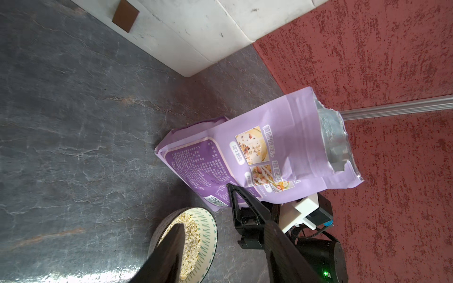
How far is the breakfast bowl at (x=207, y=226) from where the fingertips are? Something like 209 mm.
